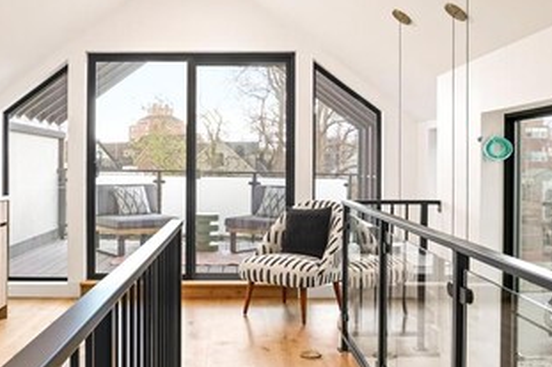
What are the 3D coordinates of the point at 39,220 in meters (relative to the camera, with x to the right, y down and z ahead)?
(-2.15, 0.34, 5.89)

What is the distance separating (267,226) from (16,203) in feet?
7.42

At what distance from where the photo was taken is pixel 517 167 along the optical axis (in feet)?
13.9

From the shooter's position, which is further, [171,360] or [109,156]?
[109,156]

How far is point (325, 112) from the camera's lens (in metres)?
6.03

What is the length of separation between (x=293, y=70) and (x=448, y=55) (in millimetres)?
1850

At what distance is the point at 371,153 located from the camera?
614 cm

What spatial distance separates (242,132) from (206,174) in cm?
50

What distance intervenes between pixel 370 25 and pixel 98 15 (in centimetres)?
239

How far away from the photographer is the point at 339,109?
6.06m

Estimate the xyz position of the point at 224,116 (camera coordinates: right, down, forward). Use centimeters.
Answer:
(-47, -61, 595)

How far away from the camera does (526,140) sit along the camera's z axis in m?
4.10

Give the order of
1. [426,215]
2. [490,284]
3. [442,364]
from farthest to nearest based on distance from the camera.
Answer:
[426,215] → [442,364] → [490,284]

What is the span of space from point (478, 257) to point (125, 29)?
14.9ft

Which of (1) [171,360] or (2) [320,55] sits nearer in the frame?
(1) [171,360]

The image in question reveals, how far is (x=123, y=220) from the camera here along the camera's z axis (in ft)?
19.3

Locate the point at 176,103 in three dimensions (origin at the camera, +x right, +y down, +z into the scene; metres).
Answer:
(-0.90, -0.72, 5.92)

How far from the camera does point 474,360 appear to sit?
2.07 m

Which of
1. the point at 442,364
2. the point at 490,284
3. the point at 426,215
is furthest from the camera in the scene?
the point at 426,215

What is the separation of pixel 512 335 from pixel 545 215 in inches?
86.8

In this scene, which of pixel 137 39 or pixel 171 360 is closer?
pixel 171 360

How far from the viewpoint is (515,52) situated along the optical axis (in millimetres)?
3598

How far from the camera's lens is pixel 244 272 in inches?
197
